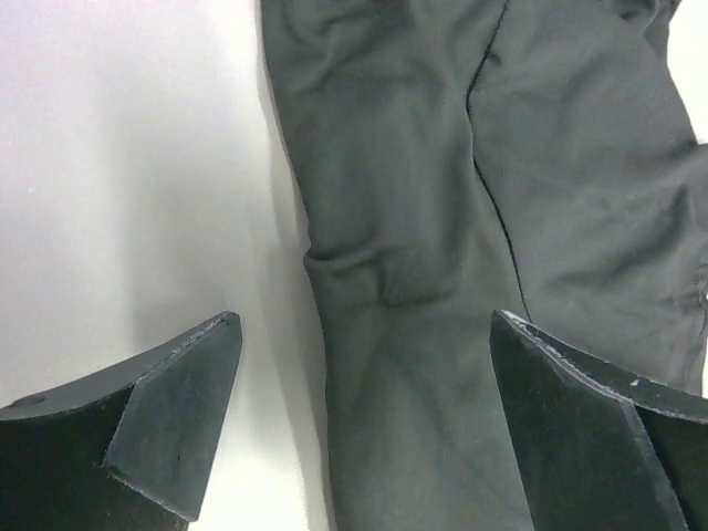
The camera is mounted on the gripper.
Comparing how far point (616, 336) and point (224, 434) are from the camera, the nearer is point (224, 434).
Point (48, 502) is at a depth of 6.5 centimetres.
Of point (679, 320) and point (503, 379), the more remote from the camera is point (679, 320).
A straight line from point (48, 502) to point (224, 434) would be 8.7 centimetres long.
